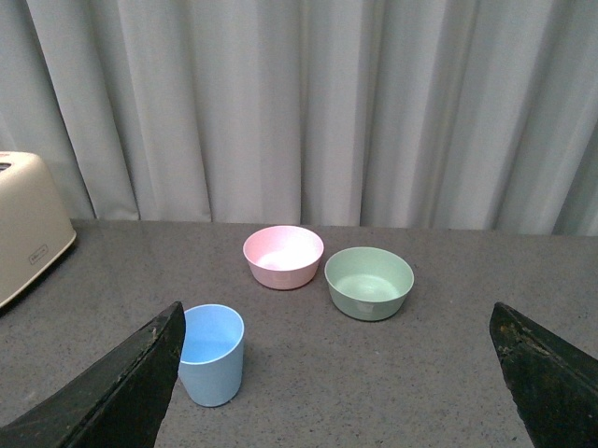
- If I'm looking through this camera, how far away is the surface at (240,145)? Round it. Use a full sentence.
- From where the picture was taken, the surface at (240,145) is about 63 cm away.
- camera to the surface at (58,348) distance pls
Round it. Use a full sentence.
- The camera is separated from the surface at (58,348) by 45 cm.
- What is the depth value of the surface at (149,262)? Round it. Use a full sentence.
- The distance from the camera to the surface at (149,262) is 60 cm.
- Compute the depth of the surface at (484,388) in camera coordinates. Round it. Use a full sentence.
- The depth of the surface at (484,388) is 40 cm.
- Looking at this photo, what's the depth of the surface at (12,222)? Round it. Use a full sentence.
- In this image, the depth of the surface at (12,222) is roughly 51 cm.
